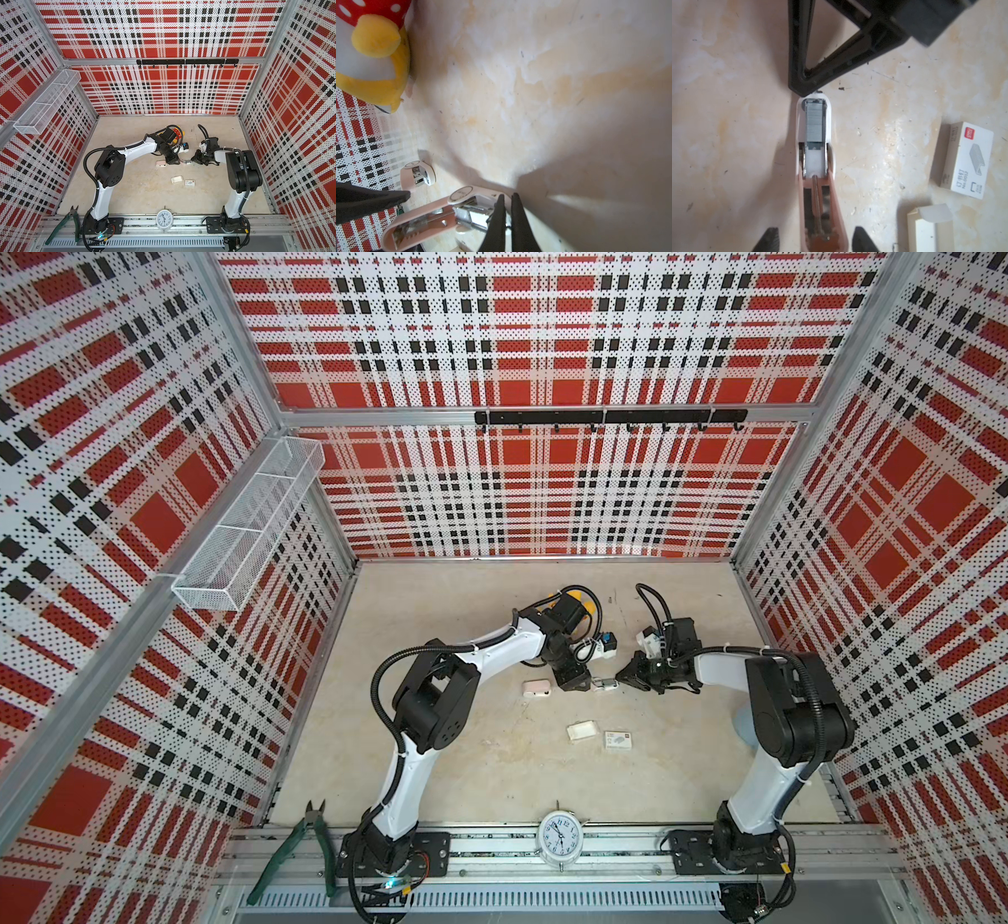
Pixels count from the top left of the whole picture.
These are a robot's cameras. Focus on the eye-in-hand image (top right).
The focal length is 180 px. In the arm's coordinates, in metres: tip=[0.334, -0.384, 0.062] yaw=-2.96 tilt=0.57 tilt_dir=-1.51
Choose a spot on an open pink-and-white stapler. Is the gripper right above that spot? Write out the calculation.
Open pink-and-white stapler: pixel (821, 171)
Going straight down, the gripper lands at: (813, 240)
Offset right in the picture ≈ 0.009 m
Offset up in the picture ≈ 0.030 m
Picture right, in the arm's axes = (cos(yaw), sin(yaw)) = (cos(-2.96), sin(-2.96)) = (-0.984, -0.181)
Picture up, in the arm's axes = (-sin(yaw), cos(yaw)) = (0.181, -0.984)
Move = offset right · picture right + offset up · picture up = 0.009 · (-0.984, -0.181) + 0.030 · (0.181, -0.984) = (-0.003, -0.031) m
New position = tip + move = (0.334, -0.384) + (-0.003, -0.031) = (0.331, -0.415) m
Distance to move = √((-0.003)² + (-0.031)²) = 0.031 m
Lined up (within 0.02 m)? 0.031 ≥ 0.02, so no
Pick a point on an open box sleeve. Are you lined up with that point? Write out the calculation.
Open box sleeve: pixel (928, 249)
Going straight down, the gripper lands at: (813, 240)
Offset right in the picture ≈ 0.103 m
Offset up in the picture ≈ -0.035 m
Picture right, in the arm's axes = (cos(yaw), sin(yaw)) = (cos(-2.96), sin(-2.96)) = (-0.984, -0.181)
Picture up, in the arm's axes = (-sin(yaw), cos(yaw)) = (0.181, -0.984)
Move = offset right · picture right + offset up · picture up = 0.103 · (-0.984, -0.181) + (-0.035) · (0.181, -0.984) = (-0.108, 0.016) m
New position = tip + move = (0.334, -0.384) + (-0.108, 0.016) = (0.226, -0.368) m
Distance to move = √((-0.108)² + 0.016²) = 0.109 m
Lined up (within 0.02 m)? 0.109 ≥ 0.02, so no
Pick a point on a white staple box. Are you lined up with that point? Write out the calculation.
White staple box: pixel (967, 159)
Going straight down, the gripper lands at: (813, 240)
Offset right in the picture ≈ 0.129 m
Offset up in the picture ≈ 0.036 m
Picture right, in the arm's axes = (cos(yaw), sin(yaw)) = (cos(-2.96), sin(-2.96)) = (-0.984, -0.181)
Picture up, in the arm's axes = (-sin(yaw), cos(yaw)) = (0.181, -0.984)
Move = offset right · picture right + offset up · picture up = 0.129 · (-0.984, -0.181) + 0.036 · (0.181, -0.984) = (-0.120, -0.059) m
New position = tip + move = (0.334, -0.384) + (-0.120, -0.059) = (0.214, -0.443) m
Distance to move = √((-0.120)² + (-0.059)²) = 0.134 m
Lined up (within 0.02 m)? 0.134 ≥ 0.02, so no
